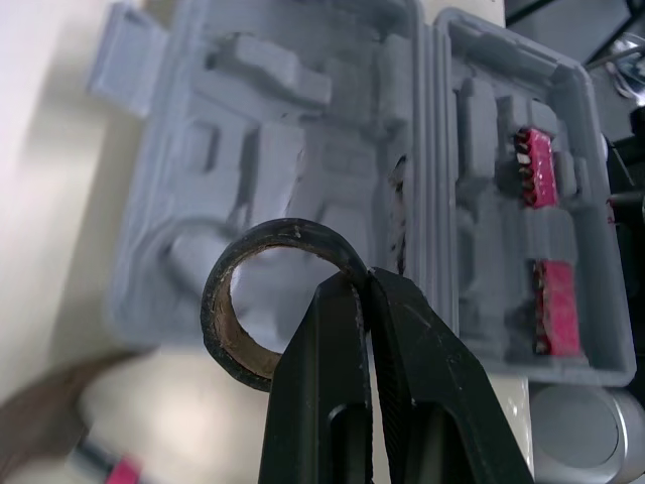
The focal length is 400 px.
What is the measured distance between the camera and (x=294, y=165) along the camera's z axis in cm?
16.9

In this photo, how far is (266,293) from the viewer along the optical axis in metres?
0.149

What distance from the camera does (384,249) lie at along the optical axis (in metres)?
0.172

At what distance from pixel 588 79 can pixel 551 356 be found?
0.176 m

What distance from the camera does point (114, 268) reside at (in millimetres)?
131

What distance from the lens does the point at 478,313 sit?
0.183 meters

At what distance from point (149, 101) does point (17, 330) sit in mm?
91

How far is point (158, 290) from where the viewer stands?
0.442 ft

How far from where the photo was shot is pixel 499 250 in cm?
19.7

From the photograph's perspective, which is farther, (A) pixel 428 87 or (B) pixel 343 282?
(A) pixel 428 87

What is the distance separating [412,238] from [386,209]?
17mm

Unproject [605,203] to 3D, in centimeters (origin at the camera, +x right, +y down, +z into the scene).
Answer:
(15.7, -2.3, 22.3)

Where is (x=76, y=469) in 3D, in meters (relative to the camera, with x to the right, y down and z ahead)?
(-0.077, 0.069, 0.121)

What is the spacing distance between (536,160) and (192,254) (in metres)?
0.185

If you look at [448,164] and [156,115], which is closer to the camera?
[156,115]

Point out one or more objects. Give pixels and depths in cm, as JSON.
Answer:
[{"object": "black tape roll", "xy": [284, 231], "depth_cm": 8.3}]

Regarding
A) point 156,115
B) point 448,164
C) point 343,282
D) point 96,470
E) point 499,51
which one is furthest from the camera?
point 499,51

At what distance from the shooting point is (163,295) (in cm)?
13.5
